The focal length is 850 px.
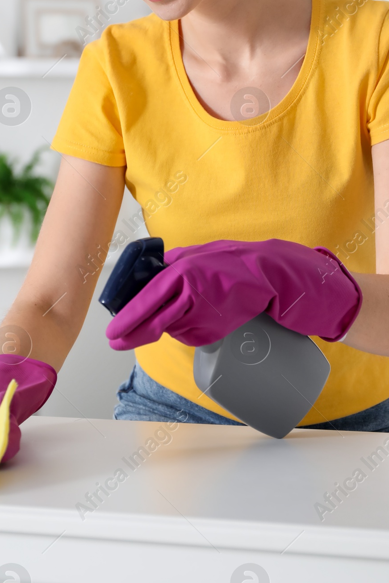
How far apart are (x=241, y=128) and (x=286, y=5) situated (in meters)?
0.20

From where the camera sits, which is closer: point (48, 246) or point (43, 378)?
point (43, 378)

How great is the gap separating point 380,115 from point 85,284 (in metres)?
0.42

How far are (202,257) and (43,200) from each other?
1902mm

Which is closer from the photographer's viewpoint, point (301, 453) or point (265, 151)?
point (301, 453)

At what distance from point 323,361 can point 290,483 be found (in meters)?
0.14

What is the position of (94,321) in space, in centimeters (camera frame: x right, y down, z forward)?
(-24, 7, 203)

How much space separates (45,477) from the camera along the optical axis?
749 millimetres

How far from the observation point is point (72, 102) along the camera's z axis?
1.13m

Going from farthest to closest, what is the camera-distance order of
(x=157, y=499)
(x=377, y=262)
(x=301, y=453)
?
(x=377, y=262), (x=301, y=453), (x=157, y=499)

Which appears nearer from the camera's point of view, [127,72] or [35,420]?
[35,420]

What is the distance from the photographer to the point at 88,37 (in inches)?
104

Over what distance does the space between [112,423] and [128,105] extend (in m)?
0.42

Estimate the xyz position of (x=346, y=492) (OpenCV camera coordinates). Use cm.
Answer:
(12, 16, 73)

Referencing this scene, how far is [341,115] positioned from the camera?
1.05 metres

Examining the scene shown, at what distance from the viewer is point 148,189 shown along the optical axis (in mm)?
1103

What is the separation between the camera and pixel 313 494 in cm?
71

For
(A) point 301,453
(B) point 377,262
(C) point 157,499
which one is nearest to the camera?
(C) point 157,499

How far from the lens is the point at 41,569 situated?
68 cm

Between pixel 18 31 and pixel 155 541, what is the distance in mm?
2290

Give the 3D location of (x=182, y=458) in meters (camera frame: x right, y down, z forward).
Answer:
(-0.01, 0.15, 0.81)

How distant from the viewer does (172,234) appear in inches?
42.8

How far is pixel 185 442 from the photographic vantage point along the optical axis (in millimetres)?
862
